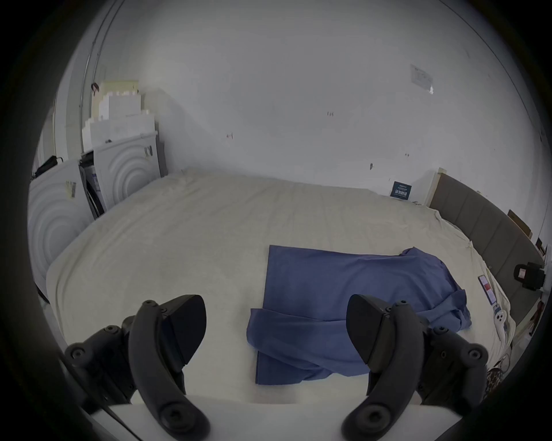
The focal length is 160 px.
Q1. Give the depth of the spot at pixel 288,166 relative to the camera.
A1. About 103.8 centimetres

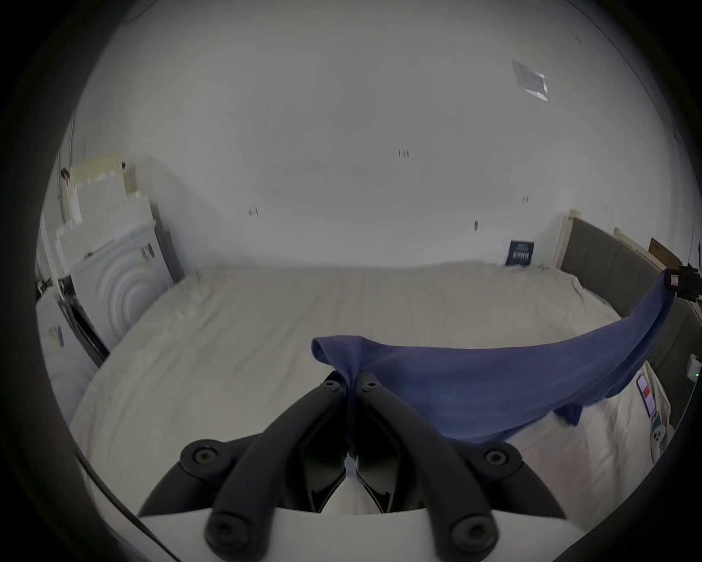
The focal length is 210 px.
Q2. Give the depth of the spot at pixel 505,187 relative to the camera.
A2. About 67.4 centimetres

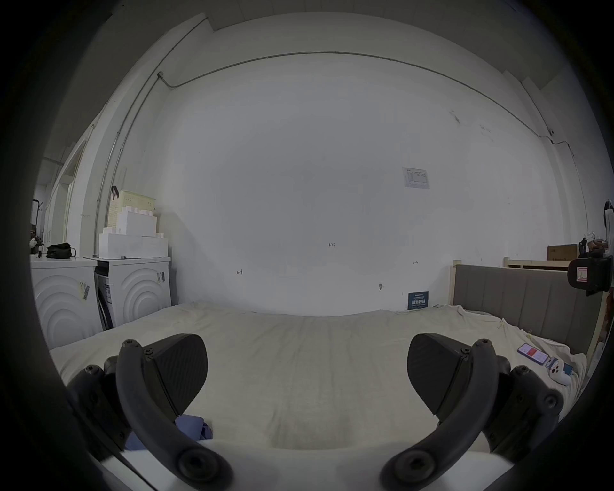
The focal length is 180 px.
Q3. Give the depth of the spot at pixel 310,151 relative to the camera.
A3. About 121.1 centimetres

